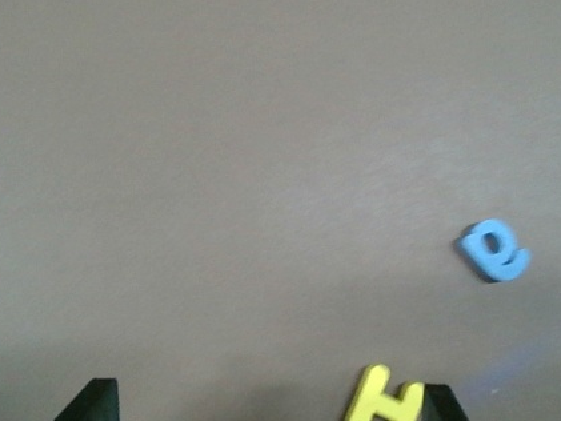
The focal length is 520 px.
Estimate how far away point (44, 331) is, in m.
0.22
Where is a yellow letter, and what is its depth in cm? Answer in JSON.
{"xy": [401, 408], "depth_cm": 23.8}
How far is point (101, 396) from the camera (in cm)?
13.7
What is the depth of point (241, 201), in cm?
24.4
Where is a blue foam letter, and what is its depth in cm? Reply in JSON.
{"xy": [500, 261], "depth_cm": 25.7}
